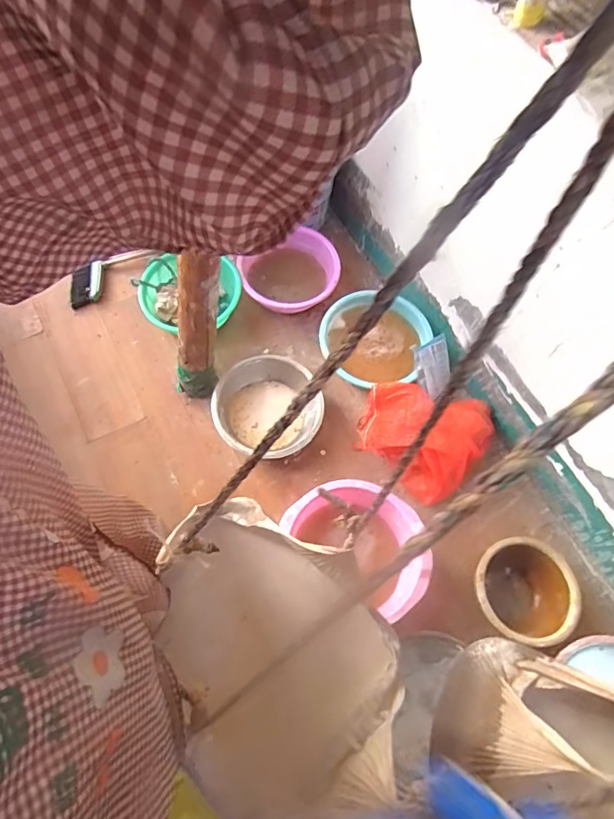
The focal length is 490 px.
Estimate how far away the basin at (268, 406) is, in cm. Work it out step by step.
Edge pixels: (209, 406), (325, 406)
Real span ≈ 36.7 cm
Span in pixels = 325 - 209 = 116 px
Distance from the camera = focal length * real span / span in pixels = 490 * 36.7 / 116 = 155.0 cm
